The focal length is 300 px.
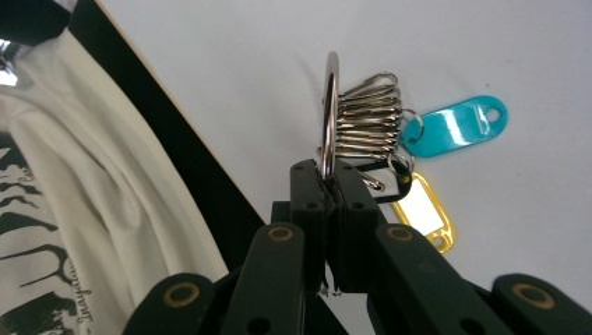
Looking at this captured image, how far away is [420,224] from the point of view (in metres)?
0.162

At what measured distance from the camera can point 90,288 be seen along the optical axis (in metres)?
0.227

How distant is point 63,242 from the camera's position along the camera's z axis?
0.240 meters

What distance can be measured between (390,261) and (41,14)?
47.1 centimetres

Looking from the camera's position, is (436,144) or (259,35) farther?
(259,35)

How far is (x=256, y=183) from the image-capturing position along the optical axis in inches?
7.53

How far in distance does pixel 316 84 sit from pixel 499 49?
9.0 centimetres

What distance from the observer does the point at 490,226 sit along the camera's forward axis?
0.508 ft

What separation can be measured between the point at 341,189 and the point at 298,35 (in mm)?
113

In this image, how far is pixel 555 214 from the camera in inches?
5.73

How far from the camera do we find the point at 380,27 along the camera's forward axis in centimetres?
15.6

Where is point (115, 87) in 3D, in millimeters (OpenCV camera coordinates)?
(-172, -76, 287)

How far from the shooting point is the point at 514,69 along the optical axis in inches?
5.57

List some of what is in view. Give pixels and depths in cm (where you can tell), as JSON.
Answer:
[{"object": "key ring", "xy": [330, 110]}, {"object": "blue tag", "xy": [453, 126], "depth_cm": 14.9}]

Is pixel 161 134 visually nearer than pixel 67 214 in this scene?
No

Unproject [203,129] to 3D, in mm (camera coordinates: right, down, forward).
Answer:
(-60, -25, 197)

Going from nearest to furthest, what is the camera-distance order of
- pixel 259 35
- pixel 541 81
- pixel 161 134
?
pixel 541 81 → pixel 259 35 → pixel 161 134

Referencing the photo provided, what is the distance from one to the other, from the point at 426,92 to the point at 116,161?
0.257 metres
